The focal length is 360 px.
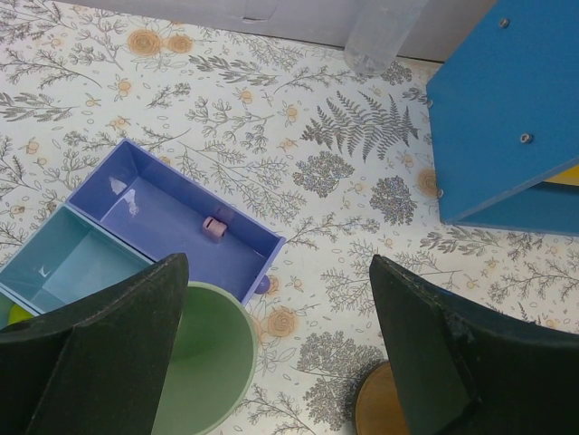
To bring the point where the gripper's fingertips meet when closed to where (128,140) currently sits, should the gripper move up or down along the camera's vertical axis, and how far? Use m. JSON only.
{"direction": "up", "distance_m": 0.087}

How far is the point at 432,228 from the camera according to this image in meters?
0.42

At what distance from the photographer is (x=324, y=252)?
0.39 m

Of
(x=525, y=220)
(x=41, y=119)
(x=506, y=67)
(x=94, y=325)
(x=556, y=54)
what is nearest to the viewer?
(x=94, y=325)

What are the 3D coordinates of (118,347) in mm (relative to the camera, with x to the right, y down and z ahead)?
(-41, 32, 88)

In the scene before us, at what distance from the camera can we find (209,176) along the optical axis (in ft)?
1.27

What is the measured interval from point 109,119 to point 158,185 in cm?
10.3

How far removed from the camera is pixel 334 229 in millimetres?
396

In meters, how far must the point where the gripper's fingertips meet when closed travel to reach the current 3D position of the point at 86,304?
0.08

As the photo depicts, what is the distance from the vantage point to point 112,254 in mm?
340

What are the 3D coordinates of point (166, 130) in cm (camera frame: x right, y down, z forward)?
(-13.0, -10.0, 39.5)

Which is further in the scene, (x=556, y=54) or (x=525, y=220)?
(x=525, y=220)

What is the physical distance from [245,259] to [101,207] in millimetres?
147

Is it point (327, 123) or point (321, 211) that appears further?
point (327, 123)

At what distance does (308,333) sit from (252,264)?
8.9cm

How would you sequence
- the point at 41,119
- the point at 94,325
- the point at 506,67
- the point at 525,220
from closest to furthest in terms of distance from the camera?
the point at 94,325 < the point at 506,67 < the point at 41,119 < the point at 525,220

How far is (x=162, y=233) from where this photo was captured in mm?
356

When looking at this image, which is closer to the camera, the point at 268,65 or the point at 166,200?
the point at 166,200

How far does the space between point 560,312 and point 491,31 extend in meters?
0.33

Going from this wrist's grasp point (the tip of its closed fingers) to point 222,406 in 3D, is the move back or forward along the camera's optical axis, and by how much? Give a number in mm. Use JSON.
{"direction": "forward", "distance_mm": 57}

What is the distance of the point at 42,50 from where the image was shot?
1.301 feet

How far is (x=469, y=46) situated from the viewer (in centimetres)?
39.4

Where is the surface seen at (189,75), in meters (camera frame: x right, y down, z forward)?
(-0.111, -0.173, 0.421)

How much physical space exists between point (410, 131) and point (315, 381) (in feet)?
1.05

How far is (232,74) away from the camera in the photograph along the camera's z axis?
1.418 feet

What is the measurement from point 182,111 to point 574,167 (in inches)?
15.24

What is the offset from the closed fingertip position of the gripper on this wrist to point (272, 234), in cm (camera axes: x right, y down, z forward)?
(-0.7, -0.6, 15.7)
